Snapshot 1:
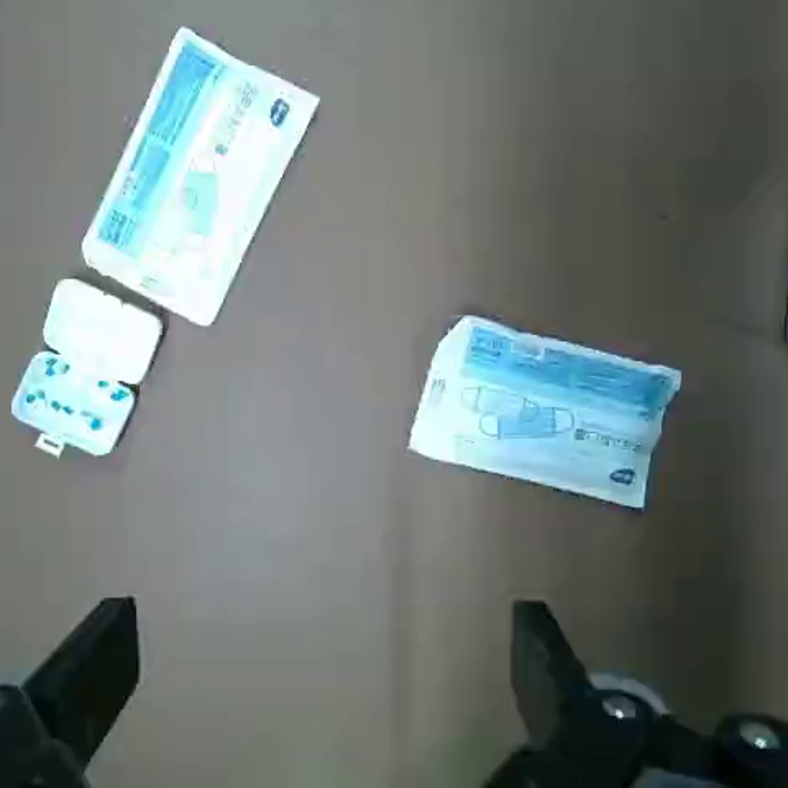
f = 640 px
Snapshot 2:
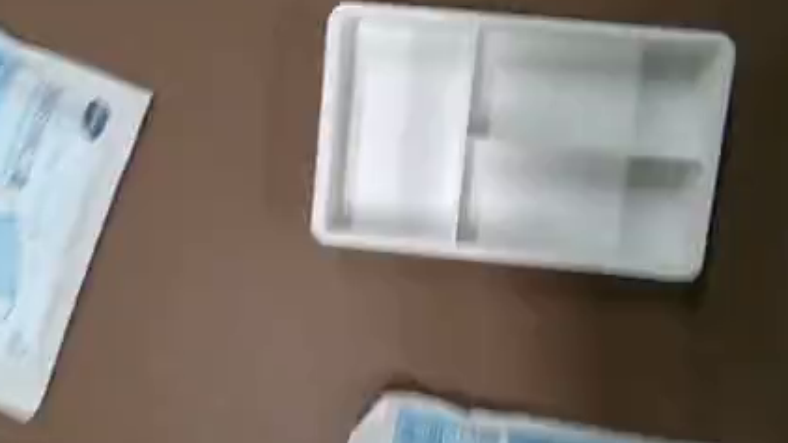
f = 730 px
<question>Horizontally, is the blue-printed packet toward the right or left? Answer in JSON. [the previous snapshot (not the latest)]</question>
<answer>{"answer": "left"}</answer>
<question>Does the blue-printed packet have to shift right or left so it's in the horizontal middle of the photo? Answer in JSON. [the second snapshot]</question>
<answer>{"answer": "right"}</answer>
